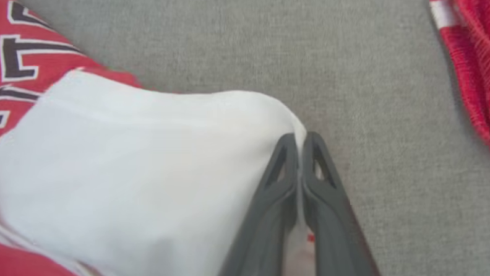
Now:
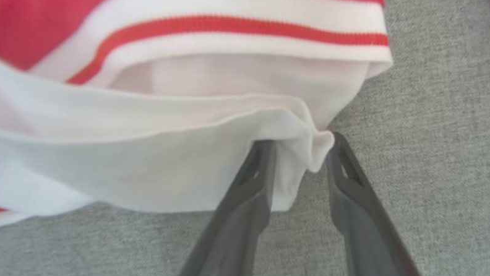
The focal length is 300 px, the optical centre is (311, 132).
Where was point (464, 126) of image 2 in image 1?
[451, 215]
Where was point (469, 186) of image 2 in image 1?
[457, 260]
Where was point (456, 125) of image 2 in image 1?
[446, 214]
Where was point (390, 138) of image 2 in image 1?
[401, 220]
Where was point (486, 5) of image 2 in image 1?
[462, 136]
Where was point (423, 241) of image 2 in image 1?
out of view
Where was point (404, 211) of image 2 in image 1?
out of view
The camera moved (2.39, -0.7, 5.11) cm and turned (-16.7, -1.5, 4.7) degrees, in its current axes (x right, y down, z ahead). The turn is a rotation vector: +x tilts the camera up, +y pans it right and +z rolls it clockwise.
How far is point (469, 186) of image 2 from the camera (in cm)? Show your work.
In image 1: (457, 260)
Lens distortion: small
With the camera's turn undone = (457, 260) rotated by (16.7, 1.5, -4.7) degrees = (462, 155)
Shift in y = 155 - 186 = -31 px
Pixels from centre = 155 - 132 = 23 px
Depth = (focal length × move down - pixels from centre × move ahead) / shift = (300 × (-0.7) - 23 × 5.11) / (-31) = (-210 - 117.53) / (-31) = -327.53 / (-31) = 10.6 cm
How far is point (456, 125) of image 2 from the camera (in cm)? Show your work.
In image 1: (446, 214)
Lens distortion: small
With the camera's turn undone = (446, 214) rotated by (16.7, 1.5, -4.7) degrees = (454, 114)
Shift in y = 114 - 125 = -11 px
Pixels from centre = 114 - 132 = -18 px
Depth = (focal length × move down - pixels from centre × move ahead) / shift = (300 × (-0.7) - (-18) × 5.11) / (-11) = (-210 - (-91.98)) / (-11) = -118.02 / (-11) = 10.7 cm
